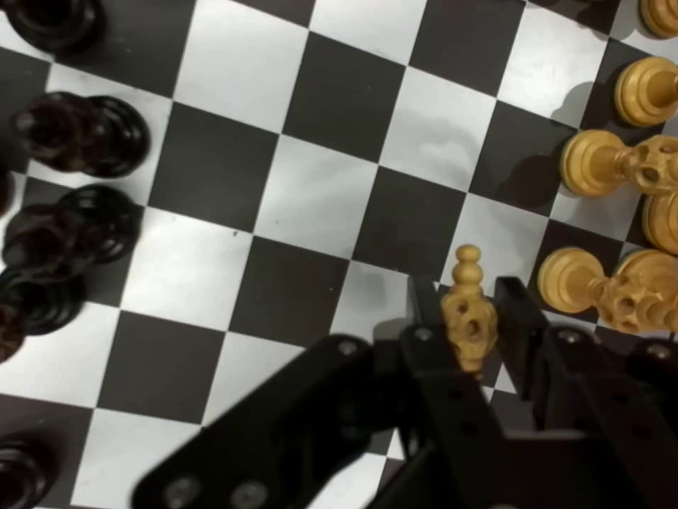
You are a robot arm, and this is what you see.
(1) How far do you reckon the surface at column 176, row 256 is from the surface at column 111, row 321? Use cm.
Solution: 3.4 cm
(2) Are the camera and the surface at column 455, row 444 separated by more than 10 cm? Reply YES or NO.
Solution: NO
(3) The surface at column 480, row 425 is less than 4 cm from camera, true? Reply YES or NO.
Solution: NO
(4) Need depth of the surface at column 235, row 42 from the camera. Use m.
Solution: 0.190 m
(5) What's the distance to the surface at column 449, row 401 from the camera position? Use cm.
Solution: 9.3 cm
